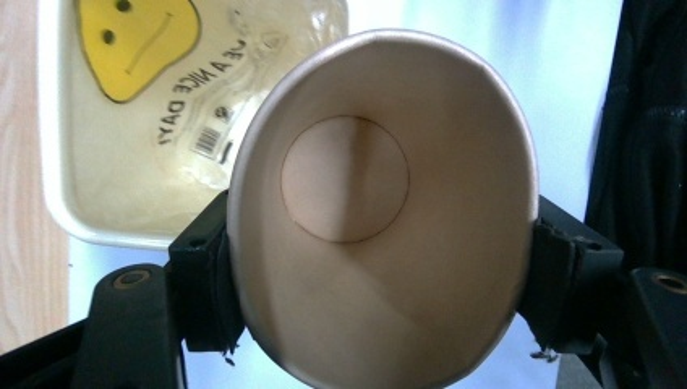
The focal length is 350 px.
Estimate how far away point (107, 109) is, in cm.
21.8
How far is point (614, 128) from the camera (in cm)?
33.2
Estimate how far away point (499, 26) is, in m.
0.33
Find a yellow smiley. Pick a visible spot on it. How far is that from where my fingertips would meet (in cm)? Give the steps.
Where the fingertips would meet: at (373, 218), depth ≈ 11.4 cm
Yellow smiley: at (140, 34), depth ≈ 21.5 cm
Ahead = object depth - fingertip depth = 21.5 - 11.4 = 10.1 cm
Right of the fingertips ≈ -13.5 cm
Down from the fingertips ≈ -10.6 cm
Total distance = √(ahead² + right² + down²) = √(10.1² + (-13.5)² + (-10.6)²) = 19.9 cm
